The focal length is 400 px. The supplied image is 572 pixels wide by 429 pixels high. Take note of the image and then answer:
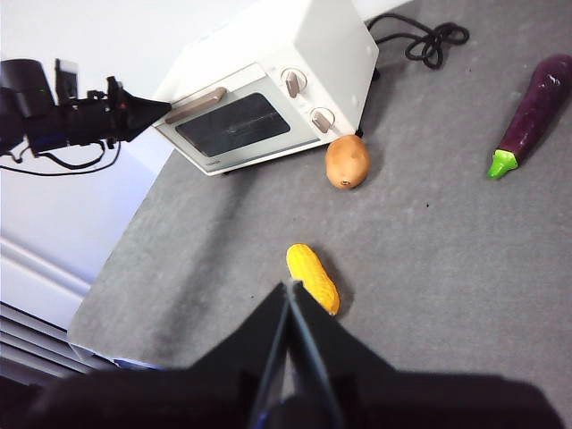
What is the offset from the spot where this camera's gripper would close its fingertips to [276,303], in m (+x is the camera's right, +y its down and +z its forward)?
(-0.005, -0.001, -0.023)

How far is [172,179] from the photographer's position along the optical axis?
1018mm

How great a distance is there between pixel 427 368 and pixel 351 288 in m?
0.134

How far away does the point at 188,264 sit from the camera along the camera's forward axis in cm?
74.6

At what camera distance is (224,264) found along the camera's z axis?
2.224 feet

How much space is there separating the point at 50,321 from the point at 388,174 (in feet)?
4.584

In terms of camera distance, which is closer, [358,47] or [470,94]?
[470,94]

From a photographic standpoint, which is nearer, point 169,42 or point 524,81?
point 524,81

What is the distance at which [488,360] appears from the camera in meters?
0.360

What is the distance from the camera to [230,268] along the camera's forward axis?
2.175 ft

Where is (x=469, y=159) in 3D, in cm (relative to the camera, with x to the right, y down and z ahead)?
(21.8, -6.6, 50.0)

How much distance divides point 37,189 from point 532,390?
167.6 centimetres

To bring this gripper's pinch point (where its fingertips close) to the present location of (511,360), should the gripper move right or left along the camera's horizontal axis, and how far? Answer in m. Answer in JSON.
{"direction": "right", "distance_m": 0.188}

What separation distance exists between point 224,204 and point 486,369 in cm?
55.5

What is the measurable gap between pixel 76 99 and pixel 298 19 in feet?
1.058

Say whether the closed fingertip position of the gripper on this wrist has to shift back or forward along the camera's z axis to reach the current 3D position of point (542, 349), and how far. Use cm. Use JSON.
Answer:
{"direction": "forward", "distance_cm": 20.7}

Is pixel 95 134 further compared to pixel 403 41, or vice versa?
pixel 403 41

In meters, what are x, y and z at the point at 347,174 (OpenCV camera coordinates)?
(0.074, -0.053, 0.556)

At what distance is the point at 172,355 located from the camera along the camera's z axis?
24.56 inches

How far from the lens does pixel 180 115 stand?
685 millimetres

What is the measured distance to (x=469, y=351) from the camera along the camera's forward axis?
37.4 cm

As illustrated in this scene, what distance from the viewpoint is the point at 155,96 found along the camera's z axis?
750mm

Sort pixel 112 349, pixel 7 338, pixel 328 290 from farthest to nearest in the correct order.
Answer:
1. pixel 7 338
2. pixel 112 349
3. pixel 328 290

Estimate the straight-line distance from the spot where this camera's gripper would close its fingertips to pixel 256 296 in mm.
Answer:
467

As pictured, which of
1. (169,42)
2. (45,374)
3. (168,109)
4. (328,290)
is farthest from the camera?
(45,374)

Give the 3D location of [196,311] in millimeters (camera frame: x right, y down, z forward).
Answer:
(-157, 159, 652)

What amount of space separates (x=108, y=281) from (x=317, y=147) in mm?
555
